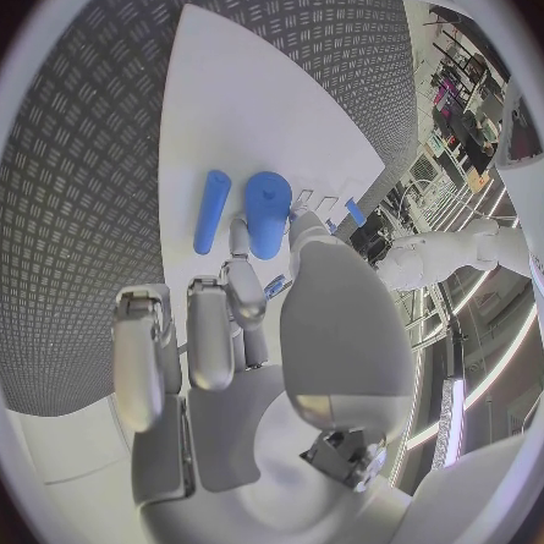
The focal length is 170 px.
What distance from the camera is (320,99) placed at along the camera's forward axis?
89 millimetres

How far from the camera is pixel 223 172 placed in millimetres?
87

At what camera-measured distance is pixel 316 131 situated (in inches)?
4.35

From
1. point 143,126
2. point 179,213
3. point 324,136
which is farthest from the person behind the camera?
point 324,136

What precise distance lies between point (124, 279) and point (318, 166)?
193 millimetres

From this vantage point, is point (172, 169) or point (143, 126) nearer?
point (143, 126)

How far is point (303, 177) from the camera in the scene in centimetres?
14.7

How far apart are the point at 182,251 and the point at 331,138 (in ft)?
0.51

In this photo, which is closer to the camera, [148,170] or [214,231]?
[148,170]

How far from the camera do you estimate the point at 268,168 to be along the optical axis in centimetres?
11.3

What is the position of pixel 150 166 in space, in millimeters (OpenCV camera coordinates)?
(-63, -44, 65)

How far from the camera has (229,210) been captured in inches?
4.83

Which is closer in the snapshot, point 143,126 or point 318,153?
point 143,126

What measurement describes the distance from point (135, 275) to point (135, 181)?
7.1 cm

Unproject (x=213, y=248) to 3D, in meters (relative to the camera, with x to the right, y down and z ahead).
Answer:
(-0.054, -0.017, 0.144)

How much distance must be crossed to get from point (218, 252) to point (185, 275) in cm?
3.8

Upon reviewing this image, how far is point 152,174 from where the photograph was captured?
6.8 centimetres

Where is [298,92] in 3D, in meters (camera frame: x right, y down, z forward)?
(0.017, -0.089, 0.078)

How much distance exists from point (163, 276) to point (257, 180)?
0.11 m

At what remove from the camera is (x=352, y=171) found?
202mm

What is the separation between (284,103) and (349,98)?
0.230ft

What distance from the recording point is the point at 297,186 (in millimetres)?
151

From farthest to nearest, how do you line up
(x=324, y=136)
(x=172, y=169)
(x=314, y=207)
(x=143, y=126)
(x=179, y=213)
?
(x=314, y=207) → (x=324, y=136) → (x=179, y=213) → (x=172, y=169) → (x=143, y=126)
